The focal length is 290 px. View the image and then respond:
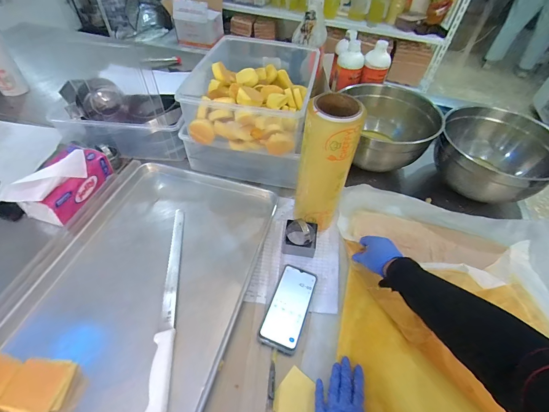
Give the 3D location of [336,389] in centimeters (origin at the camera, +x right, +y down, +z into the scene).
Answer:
(10.0, 29.5, 46.9)

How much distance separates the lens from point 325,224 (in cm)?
68.0

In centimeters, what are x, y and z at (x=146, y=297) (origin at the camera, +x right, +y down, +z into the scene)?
(-29.4, 20.9, 67.0)

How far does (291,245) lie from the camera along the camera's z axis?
652mm

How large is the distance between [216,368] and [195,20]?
6.931 ft

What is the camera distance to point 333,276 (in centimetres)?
62.7

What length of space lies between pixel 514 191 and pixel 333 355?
53.1 centimetres

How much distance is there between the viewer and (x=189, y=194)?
0.759 meters

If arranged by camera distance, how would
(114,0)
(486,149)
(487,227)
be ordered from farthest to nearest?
(114,0) → (486,149) → (487,227)

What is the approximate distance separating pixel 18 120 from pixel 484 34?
2.624 m

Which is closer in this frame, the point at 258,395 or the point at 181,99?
the point at 258,395

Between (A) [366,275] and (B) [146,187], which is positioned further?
(B) [146,187]

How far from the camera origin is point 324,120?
1.606 ft

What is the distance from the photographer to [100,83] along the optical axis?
75.1cm

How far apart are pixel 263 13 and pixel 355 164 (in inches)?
67.27

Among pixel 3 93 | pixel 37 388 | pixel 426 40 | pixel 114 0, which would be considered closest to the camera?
pixel 37 388

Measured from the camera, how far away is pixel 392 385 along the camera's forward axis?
0.488 m

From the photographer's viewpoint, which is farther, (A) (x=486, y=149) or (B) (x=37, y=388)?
(A) (x=486, y=149)

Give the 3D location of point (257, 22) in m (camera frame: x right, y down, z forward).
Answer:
(-0.115, -1.280, 2.038)

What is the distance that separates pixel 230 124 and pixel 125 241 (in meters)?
0.375

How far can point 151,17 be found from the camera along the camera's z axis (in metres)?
2.126

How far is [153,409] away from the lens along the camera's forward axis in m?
0.460

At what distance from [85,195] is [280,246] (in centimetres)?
49.0
